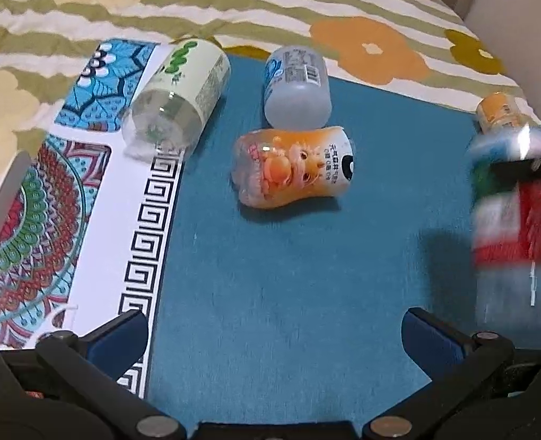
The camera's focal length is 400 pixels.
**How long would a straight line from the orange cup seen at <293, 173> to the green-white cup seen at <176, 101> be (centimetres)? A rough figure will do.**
10 centimetres.

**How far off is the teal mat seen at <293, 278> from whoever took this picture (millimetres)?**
295 millimetres.

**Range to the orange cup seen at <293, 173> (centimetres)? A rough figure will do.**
28 centimetres.

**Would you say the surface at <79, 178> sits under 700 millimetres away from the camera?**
Yep.

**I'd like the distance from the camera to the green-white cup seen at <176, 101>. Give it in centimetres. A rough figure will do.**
29 centimetres.

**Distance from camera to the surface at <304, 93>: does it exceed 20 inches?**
Nope.

